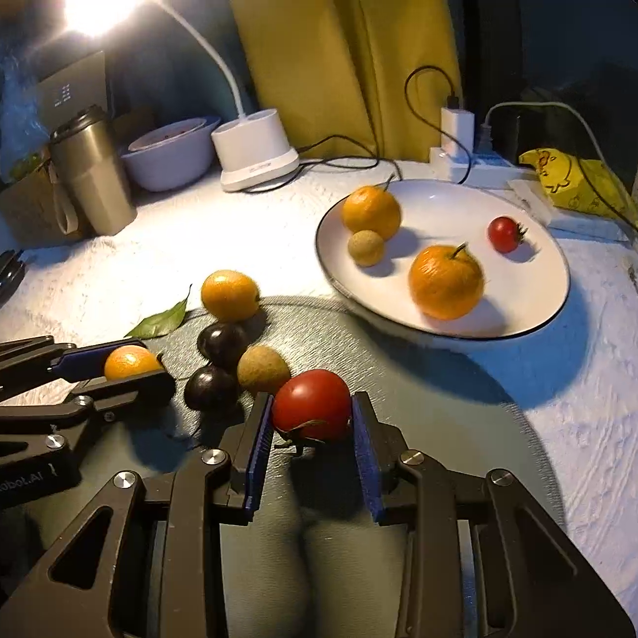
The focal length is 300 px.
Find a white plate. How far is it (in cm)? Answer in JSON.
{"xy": [526, 282], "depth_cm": 17.0}
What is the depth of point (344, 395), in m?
0.113
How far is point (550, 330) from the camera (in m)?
0.150
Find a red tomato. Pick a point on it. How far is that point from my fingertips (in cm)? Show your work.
Where the fingertips would meet: at (313, 404), depth ≈ 12.9 cm
Red tomato: at (316, 395), depth ≈ 10.9 cm
Forward = object depth − fingertip depth = 10.9 − 12.9 = -2.0 cm
Right of the fingertips ≈ 0.1 cm
Down from the fingertips ≈ -0.9 cm
Total distance = √(forward² + right² + down²) = √((-2.0)² + 0.1² + (-0.9)²) = 2.2 cm
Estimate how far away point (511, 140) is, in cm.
24.8
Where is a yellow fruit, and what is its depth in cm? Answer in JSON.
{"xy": [229, 293], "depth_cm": 16.9}
